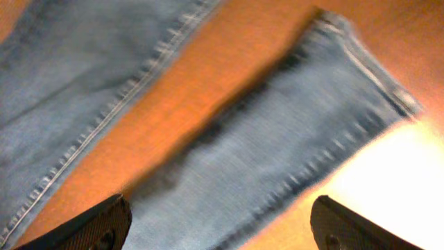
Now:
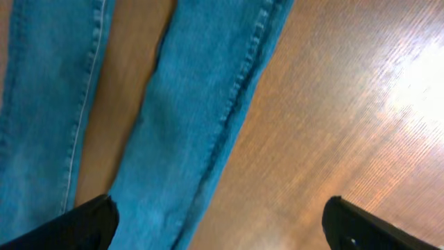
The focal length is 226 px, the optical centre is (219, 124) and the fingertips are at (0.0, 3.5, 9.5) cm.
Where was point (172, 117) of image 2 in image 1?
[205, 190]
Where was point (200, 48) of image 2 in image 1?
[269, 139]
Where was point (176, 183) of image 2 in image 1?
out of view
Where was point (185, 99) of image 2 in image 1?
[227, 177]
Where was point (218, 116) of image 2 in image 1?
[252, 205]
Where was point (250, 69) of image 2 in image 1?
[309, 178]
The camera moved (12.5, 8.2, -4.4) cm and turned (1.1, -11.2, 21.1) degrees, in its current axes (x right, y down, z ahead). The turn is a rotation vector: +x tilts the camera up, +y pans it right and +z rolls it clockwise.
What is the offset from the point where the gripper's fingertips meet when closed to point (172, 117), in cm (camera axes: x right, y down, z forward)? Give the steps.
Match in image 1: (205, 190)
Lens distortion: small
Without the rotation = (205, 190) rotated by (-1.1, 11.2, -21.1) degrees = (275, 188)
Disparity in x = 275 - 172 = 103 px
Pixels from centre = 275 - 219 = 56 px
Depth = (focal length * move right - pixels from centre * move ahead) / disparity = (226 * 12.5 - 56 * (-4.4)) / 103 = (2825 - (-246.4)) / 103 = 3071.4 / 103 = 29.8 cm
Right of the camera ~ -6.3 cm
Down from the camera ~ -0.8 cm
From the fingertips = (right, down, depth) - fingertips = (-6.3, -0.8, 29.8) - (0.0, 3.5, 9.5) = (-6.3, -4.3, 20.3) cm
Between the fingers? no
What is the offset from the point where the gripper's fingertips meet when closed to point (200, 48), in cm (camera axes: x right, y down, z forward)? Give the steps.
Match in image 1: (269, 139)
Lens distortion: small
Without the rotation = (269, 139) rotated by (-1.1, 11.2, -21.1) degrees = (320, 116)
Disparity in x = 320 - 200 = 120 px
Pixels from centre = 320 - 219 = 101 px
Depth = (focal length * move right - pixels from centre * move ahead) / disparity = (226 * 12.5 - 101 * (-4.4)) / 120 = (2825 - (-444.4)) / 120 = 3269.4 / 120 = 27.2 cm
Right of the camera = (x - centre x) * depth / focal length = (200 - 219) * 27.2 / 226 = -2.3 cm
Down from the camera = (y - centre y) * depth / focal length = (48 - 124) * 27.2 / 226 = -9.1 cm
From the fingertips = (right, down, depth) - fingertips = (-2.3, -9.1, 27.2) - (0.0, 3.5, 9.5) = (-2.3, -12.6, 17.7) cm
Between the fingers? no
